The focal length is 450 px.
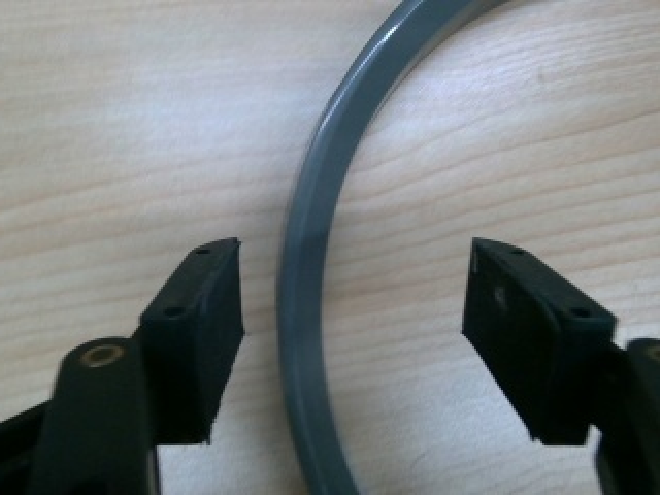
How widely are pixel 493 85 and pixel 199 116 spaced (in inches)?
3.75

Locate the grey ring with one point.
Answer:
[310, 258]

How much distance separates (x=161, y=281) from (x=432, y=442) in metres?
0.097

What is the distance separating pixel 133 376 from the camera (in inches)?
2.50

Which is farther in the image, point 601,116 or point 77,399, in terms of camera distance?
point 601,116

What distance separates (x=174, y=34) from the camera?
0.141 m

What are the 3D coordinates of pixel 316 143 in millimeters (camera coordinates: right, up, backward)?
(-3, 26, -113)

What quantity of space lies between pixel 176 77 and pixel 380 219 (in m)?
0.079

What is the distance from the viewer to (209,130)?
0.140 m

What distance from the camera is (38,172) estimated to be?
135 millimetres

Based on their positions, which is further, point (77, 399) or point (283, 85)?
point (283, 85)

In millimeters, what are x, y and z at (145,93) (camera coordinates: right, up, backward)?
(-58, 49, -139)

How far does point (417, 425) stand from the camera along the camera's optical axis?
0.139 m

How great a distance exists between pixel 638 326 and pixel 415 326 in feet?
0.235

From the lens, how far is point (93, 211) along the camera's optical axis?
0.444 ft

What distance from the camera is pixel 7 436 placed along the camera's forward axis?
0.059 meters

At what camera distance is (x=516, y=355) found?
3.23 inches

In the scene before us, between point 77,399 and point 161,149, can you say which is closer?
point 77,399
